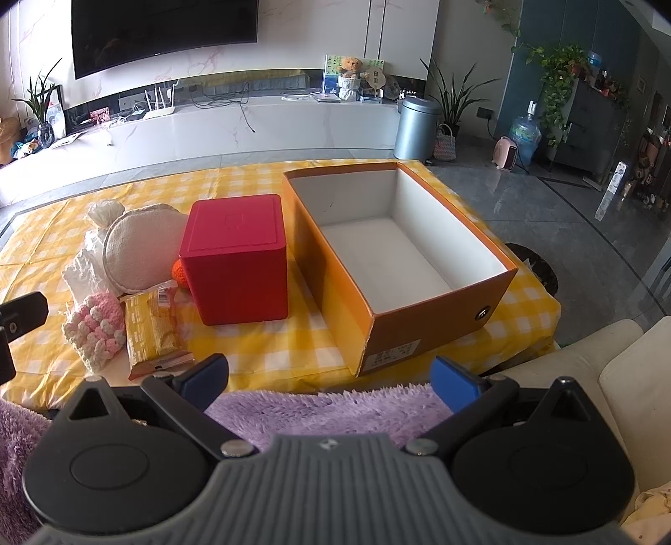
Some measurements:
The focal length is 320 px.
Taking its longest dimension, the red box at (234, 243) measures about 6 in.
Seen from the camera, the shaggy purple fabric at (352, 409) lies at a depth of 8 in.
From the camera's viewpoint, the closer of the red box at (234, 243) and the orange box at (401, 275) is the red box.
